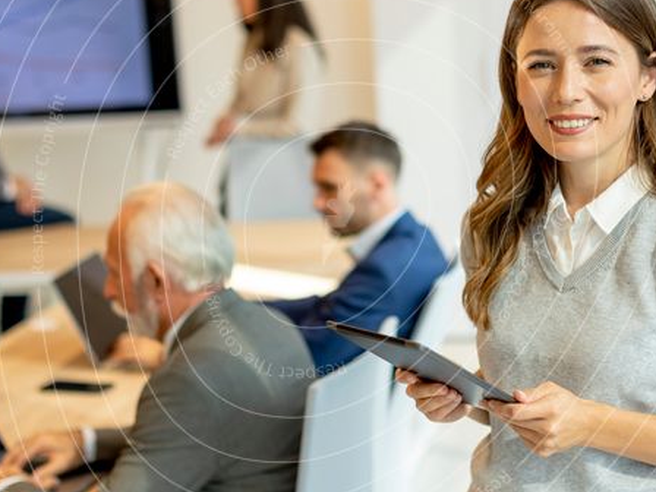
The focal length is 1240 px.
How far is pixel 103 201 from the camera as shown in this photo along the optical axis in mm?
5851

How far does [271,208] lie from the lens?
4002mm

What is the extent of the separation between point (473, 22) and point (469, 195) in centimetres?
65

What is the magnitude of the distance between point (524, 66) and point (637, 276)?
9.3 inches

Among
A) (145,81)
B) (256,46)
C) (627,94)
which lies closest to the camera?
(627,94)

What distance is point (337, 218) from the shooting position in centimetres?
305

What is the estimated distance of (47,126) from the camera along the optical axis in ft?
18.1

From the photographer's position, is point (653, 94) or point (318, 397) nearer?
point (653, 94)

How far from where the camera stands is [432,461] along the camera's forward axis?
11.0ft

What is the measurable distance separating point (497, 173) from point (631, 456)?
12.6 inches

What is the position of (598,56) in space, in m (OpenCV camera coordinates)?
(0.26, -0.18, 1.20)

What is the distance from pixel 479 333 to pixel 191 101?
183 inches

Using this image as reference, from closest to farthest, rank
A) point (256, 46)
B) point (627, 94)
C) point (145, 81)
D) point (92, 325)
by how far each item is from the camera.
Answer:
point (627, 94) < point (92, 325) < point (256, 46) < point (145, 81)

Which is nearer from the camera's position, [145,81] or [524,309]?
[524,309]

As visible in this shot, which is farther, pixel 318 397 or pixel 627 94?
pixel 318 397

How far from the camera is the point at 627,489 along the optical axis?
1.22 meters

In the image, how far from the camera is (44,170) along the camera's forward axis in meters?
5.86

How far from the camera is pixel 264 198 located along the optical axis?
402cm

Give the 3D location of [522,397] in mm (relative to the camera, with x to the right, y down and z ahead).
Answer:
(181, 141, 1153)

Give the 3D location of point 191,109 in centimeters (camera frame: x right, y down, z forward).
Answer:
(-64, -64, 583)

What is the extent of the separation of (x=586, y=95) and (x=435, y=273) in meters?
1.27

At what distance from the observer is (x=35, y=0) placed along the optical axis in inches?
221

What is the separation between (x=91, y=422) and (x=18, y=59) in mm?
3689
